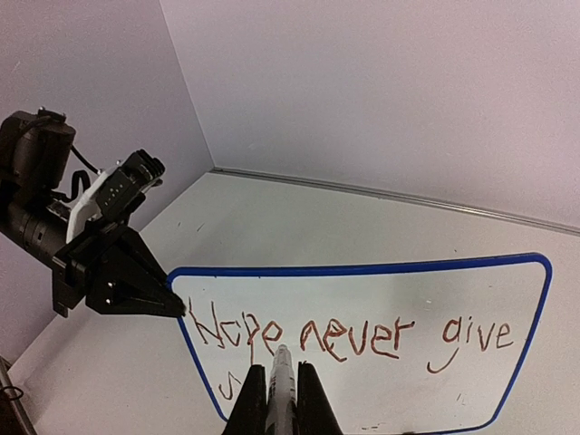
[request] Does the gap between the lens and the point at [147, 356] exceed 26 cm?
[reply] yes
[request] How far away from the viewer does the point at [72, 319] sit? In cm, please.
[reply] approximately 49.2 cm
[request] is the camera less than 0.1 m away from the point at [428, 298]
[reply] no
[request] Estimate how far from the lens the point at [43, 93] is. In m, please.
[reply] approximately 0.436 m
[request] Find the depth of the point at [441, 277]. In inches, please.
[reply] approximately 7.3 in
